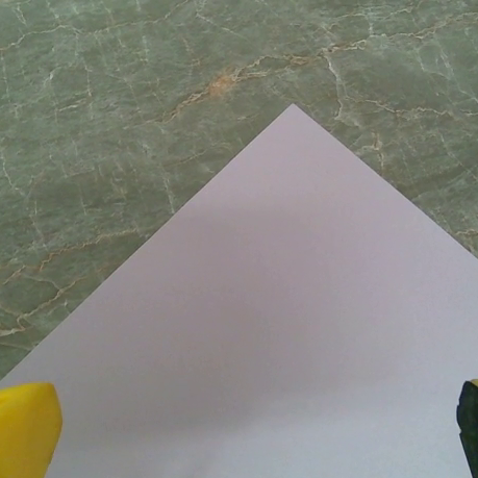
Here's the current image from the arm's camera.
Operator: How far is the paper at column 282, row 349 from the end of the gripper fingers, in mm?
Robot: 81
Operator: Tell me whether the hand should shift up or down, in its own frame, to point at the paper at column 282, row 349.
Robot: down
